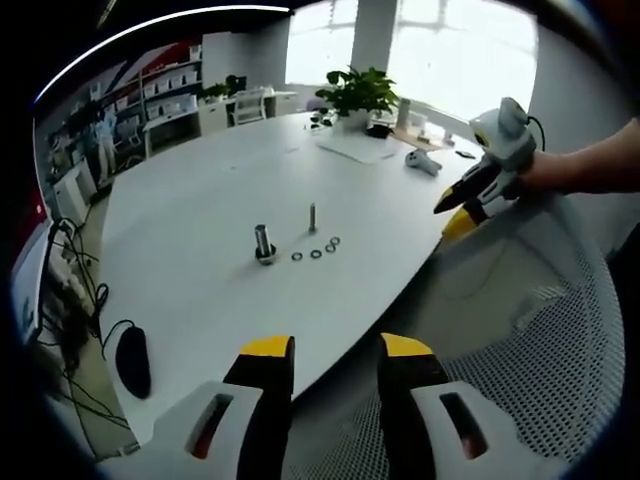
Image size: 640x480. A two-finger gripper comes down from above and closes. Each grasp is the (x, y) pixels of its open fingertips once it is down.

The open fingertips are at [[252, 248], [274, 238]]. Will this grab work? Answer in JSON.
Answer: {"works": true}

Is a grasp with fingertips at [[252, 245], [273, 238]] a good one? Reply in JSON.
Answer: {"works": true}

